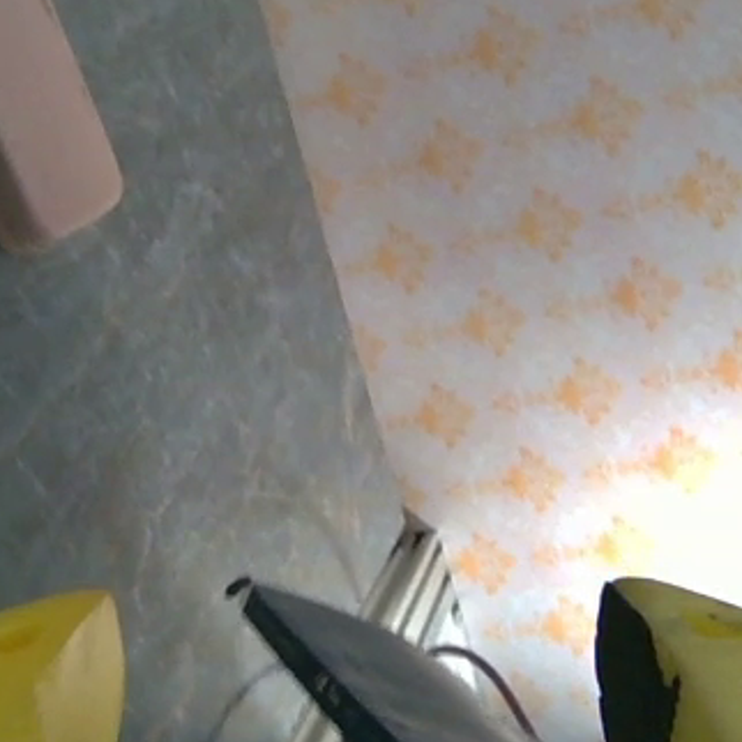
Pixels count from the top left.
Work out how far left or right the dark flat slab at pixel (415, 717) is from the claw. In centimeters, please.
right by 1.2 centimeters

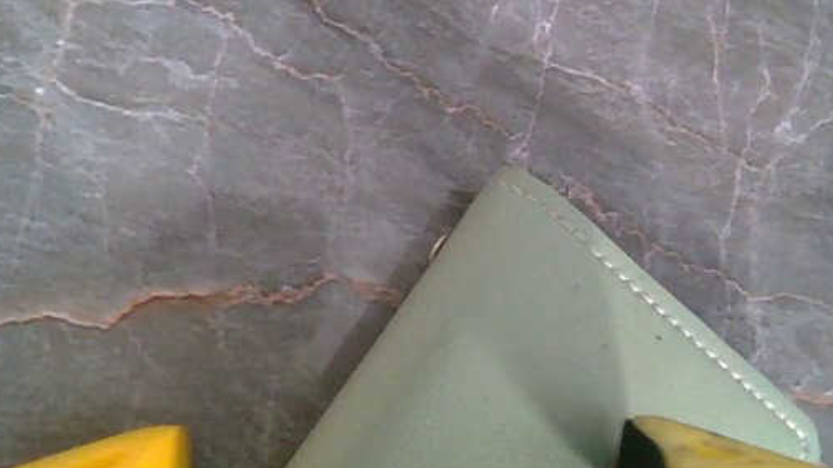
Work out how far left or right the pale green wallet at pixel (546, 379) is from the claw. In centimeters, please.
right by 1.9 centimeters

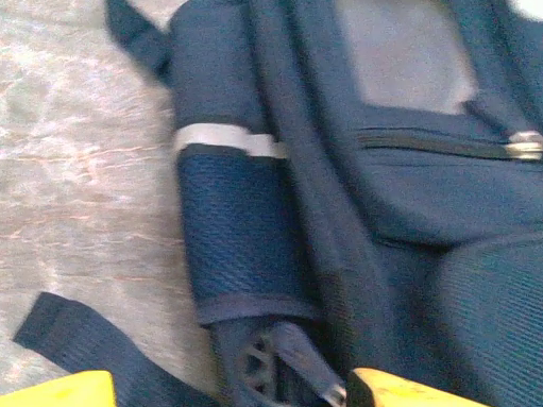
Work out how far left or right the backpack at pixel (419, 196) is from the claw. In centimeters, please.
right by 7.7 centimeters

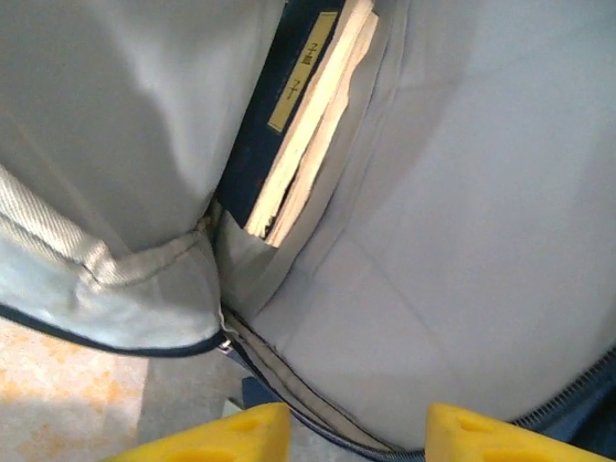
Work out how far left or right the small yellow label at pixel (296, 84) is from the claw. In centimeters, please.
left by 4.4 centimeters

